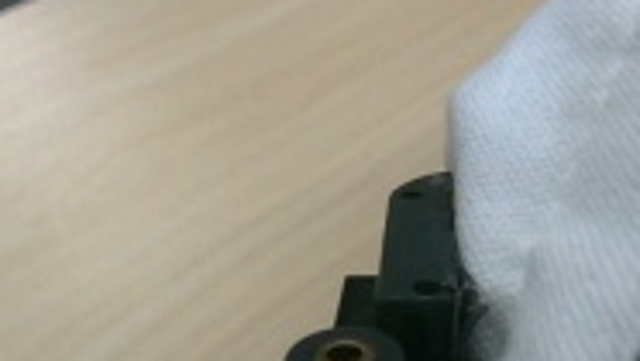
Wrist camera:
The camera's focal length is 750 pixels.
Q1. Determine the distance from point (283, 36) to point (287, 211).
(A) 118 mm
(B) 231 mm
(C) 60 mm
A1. A

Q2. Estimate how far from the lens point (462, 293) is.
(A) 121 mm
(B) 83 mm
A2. B

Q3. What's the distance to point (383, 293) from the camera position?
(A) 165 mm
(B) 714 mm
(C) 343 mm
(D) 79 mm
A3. D

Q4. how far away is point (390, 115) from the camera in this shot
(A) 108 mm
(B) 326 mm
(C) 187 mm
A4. B

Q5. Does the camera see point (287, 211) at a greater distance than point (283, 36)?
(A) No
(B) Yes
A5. A

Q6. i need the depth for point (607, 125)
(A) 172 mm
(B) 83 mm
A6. B

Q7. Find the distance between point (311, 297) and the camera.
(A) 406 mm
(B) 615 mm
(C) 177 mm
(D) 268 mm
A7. D

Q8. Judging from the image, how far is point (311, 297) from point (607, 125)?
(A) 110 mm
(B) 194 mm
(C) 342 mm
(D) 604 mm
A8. B

